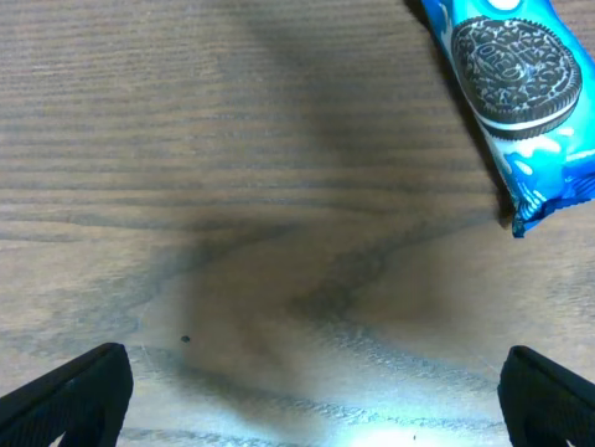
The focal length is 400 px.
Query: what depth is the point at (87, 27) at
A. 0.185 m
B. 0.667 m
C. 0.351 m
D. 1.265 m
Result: A
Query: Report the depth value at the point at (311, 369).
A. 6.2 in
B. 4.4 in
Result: A
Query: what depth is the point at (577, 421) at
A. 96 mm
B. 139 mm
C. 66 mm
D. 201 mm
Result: C
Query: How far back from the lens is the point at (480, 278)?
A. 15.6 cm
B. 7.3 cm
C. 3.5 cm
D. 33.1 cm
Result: A
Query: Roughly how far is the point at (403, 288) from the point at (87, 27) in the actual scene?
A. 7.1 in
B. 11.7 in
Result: A
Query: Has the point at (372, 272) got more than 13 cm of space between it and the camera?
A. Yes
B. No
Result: A
